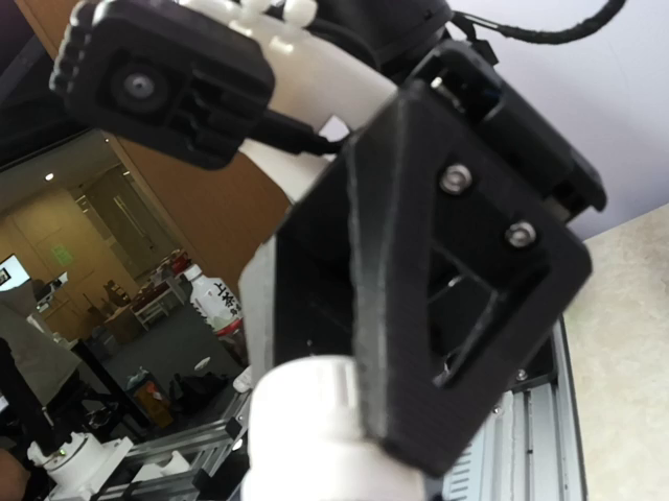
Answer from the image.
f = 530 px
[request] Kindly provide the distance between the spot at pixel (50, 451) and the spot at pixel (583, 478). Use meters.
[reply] 0.85 metres
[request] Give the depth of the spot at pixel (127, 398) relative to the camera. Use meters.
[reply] 3.18 metres
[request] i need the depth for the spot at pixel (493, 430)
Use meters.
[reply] 0.50 metres
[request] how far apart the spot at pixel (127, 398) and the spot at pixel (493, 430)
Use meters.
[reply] 3.13 metres
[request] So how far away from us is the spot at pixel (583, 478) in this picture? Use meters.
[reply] 0.39 metres
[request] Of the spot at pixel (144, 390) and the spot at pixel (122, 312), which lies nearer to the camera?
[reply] the spot at pixel (144, 390)
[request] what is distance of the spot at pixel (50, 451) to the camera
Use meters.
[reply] 0.85 metres
